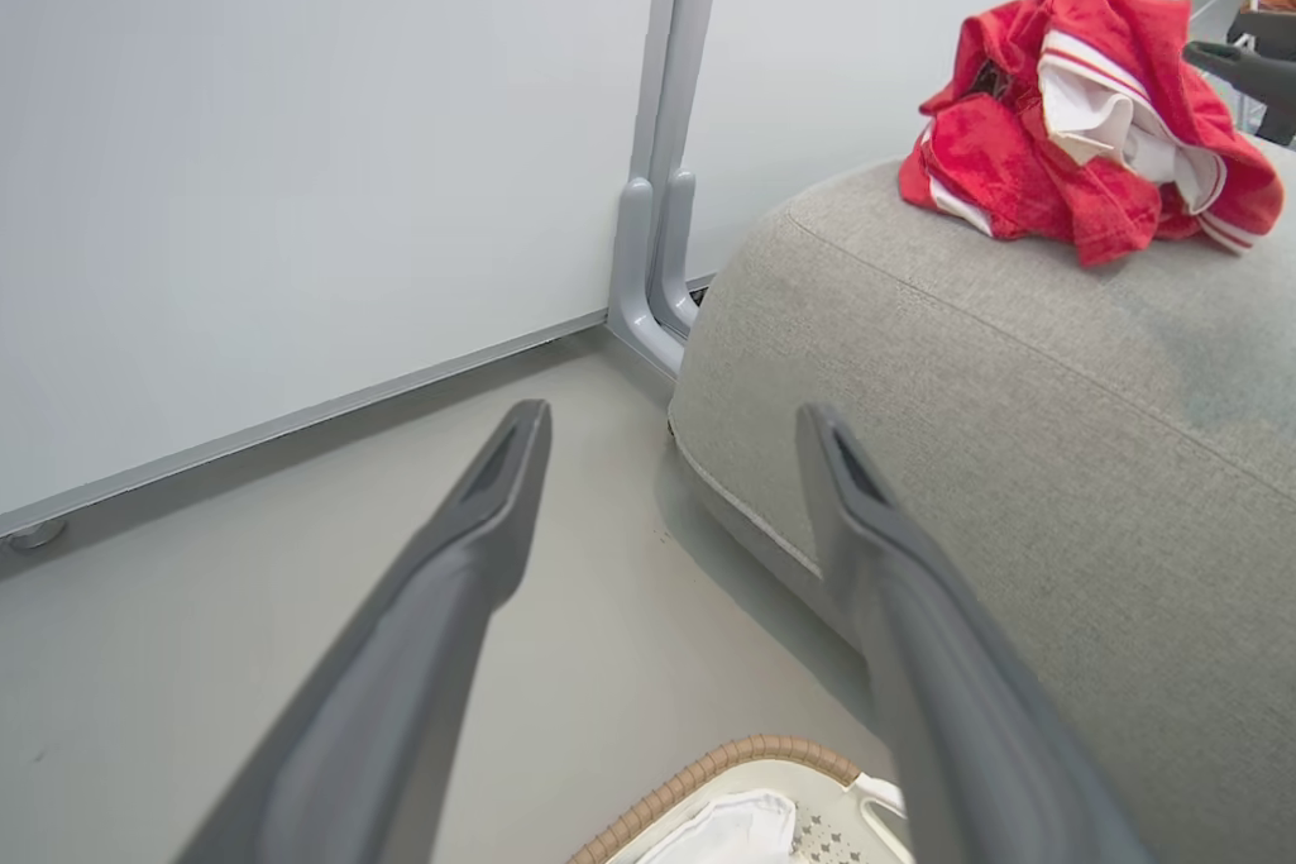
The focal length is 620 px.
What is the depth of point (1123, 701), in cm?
31.2
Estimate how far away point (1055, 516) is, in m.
0.312
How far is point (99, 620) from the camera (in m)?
0.410
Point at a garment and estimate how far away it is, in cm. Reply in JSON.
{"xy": [1084, 151], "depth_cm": 33.9}
